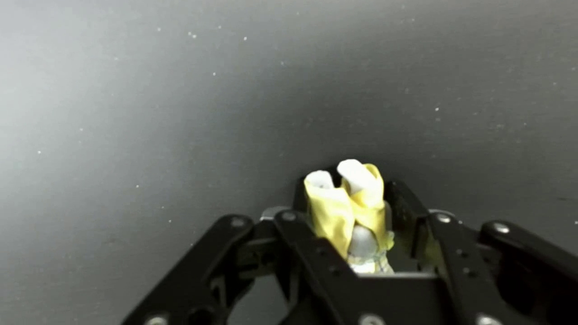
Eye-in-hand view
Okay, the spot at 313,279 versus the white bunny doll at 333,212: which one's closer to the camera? spot at 313,279
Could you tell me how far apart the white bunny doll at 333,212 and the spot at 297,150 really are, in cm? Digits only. 3.8
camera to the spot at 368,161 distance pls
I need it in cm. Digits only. 16.6
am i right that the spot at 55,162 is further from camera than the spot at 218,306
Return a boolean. True
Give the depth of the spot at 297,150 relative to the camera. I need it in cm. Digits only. 16.3
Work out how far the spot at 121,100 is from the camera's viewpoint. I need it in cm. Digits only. 15.2
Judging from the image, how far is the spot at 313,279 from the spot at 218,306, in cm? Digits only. 2.5
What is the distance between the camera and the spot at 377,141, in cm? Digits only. 16.3
